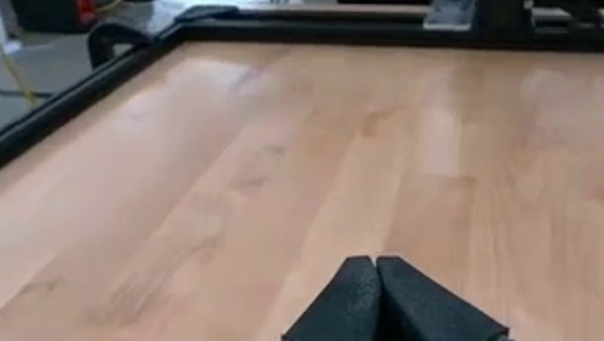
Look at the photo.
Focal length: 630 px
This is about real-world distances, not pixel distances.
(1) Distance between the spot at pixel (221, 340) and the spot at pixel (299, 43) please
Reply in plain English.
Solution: A string stretched from the spot at pixel (221, 340) to the spot at pixel (299, 43) would measure 51.1 centimeters.
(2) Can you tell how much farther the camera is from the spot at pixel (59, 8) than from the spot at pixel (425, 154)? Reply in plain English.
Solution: Taking the spot at pixel (425, 154) as the reference, the spot at pixel (59, 8) is farther away by 367.2 centimeters.
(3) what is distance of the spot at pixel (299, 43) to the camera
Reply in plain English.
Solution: In this image, the depth of the spot at pixel (299, 43) is roughly 76.9 centimeters.
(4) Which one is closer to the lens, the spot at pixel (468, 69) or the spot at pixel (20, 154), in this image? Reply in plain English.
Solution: Comparing how far the spot at pixel (468, 69) and the spot at pixel (20, 154) are from the camera, the nearer is the spot at pixel (20, 154).
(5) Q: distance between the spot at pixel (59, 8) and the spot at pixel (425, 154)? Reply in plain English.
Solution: The direct distance between the spot at pixel (59, 8) and the spot at pixel (425, 154) works out to 416.4 centimeters.
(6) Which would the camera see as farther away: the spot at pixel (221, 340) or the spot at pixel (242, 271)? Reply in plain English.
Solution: Ranking the spot at pixel (221, 340) and the spot at pixel (242, 271) by depth, the farther comes out as the spot at pixel (242, 271).
